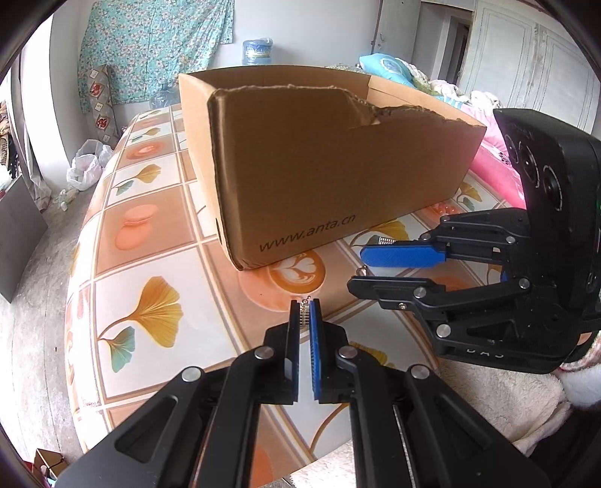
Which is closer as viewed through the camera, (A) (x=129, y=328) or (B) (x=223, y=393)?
(B) (x=223, y=393)

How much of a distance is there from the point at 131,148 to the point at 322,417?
435 millimetres

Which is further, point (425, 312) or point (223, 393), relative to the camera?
point (425, 312)

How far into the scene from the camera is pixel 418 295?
0.098 meters

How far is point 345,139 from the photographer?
10.9 centimetres

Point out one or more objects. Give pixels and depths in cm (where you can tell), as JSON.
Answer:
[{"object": "fluffy white sleeve", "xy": [488, 393]}, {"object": "table", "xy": [150, 232], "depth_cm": 16.7}]

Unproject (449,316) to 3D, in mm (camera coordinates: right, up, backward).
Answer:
(69, -29, -88)

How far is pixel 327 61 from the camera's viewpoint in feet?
5.878

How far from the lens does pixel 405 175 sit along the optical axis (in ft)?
0.530

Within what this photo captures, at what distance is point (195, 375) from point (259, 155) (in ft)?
0.297

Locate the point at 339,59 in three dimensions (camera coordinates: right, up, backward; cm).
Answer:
(41.7, 208.3, -180.3)

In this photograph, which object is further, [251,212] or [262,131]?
[251,212]

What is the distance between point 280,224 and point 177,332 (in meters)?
0.091

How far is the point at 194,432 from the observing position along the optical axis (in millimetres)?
46

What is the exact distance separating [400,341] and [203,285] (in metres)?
0.135

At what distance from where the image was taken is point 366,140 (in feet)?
0.379

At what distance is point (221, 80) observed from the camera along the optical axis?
0.692 feet

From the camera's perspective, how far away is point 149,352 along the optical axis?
0.348ft
